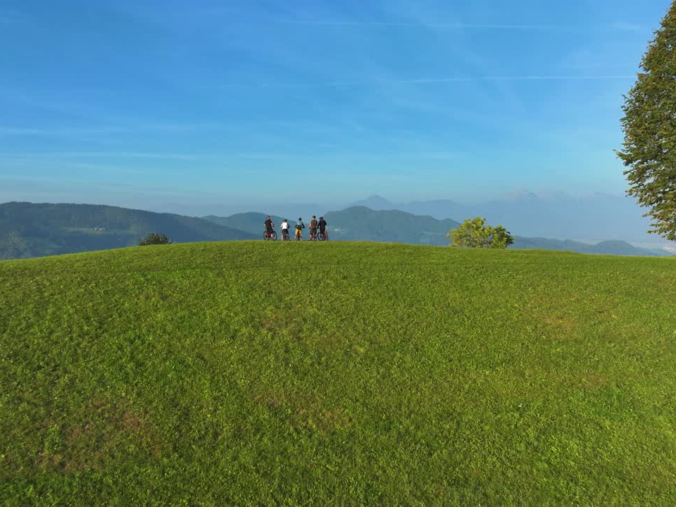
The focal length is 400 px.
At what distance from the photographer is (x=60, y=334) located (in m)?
16.4

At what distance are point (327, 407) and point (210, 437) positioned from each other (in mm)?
4062

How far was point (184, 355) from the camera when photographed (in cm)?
1612

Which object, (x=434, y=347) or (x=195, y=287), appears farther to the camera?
(x=195, y=287)

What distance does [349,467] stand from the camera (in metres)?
11.4

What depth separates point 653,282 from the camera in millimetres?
28689

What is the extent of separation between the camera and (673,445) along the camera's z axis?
13.2 m

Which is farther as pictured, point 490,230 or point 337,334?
point 490,230

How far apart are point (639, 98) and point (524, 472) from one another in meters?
28.0

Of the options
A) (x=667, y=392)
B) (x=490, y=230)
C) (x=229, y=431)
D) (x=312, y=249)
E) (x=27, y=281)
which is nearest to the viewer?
(x=229, y=431)

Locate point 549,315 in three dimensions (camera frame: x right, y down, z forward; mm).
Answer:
(11105, 3325, 22385)

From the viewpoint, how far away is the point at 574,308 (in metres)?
23.5

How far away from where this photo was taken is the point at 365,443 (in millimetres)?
12414

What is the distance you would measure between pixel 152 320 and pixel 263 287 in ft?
22.0

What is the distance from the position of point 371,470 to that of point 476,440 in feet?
12.1

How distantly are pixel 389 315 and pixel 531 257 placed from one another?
61.6ft

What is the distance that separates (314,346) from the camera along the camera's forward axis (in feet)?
57.9

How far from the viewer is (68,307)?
1860 centimetres

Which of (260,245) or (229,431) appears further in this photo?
(260,245)

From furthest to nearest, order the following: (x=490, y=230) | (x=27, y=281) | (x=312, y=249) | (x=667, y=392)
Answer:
1. (x=490, y=230)
2. (x=312, y=249)
3. (x=27, y=281)
4. (x=667, y=392)

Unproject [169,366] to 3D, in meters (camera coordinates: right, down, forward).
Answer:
(-6.84, 4.57, 15.33)

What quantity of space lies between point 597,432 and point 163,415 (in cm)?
1424

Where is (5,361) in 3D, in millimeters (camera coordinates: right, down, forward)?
(-13185, 4302, 14369)
